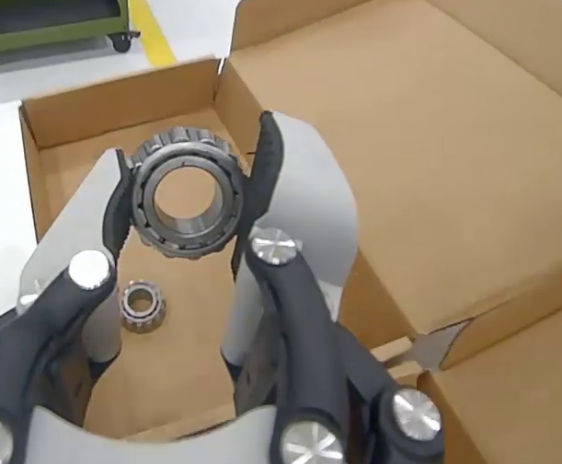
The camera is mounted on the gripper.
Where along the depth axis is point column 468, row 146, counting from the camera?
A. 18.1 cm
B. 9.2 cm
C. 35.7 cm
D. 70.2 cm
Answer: C
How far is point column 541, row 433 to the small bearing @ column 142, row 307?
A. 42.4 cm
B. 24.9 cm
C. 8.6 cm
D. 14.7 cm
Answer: B
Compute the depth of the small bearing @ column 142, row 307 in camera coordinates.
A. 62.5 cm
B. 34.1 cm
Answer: B
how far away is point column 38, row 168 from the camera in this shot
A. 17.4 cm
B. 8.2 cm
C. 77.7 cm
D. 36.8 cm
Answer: D
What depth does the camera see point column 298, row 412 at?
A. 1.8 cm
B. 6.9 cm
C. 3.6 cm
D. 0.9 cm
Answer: B
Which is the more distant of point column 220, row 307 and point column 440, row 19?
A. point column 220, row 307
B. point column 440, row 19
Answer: B
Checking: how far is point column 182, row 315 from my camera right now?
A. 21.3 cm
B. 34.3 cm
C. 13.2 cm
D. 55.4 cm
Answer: B
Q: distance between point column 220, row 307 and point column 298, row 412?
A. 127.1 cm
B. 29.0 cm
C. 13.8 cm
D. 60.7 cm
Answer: B
